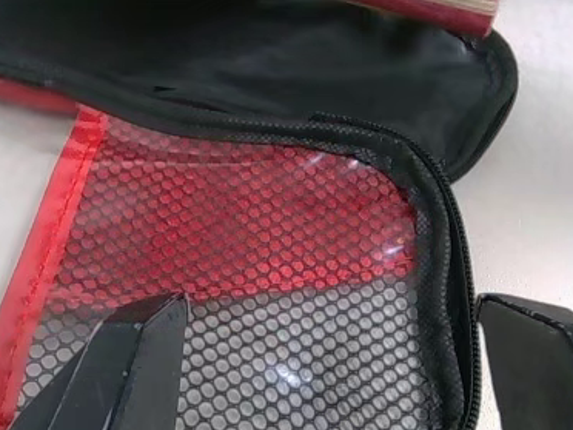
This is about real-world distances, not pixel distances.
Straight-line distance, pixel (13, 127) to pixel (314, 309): 13.1cm.
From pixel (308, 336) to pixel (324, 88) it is 10.8cm.
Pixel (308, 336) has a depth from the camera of 14.9cm.
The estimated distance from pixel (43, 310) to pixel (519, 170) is 16.0cm.
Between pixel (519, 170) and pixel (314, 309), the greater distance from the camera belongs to pixel (519, 170).
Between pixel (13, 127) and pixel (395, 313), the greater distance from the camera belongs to pixel (13, 127).
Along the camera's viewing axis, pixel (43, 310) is 14.9cm out.
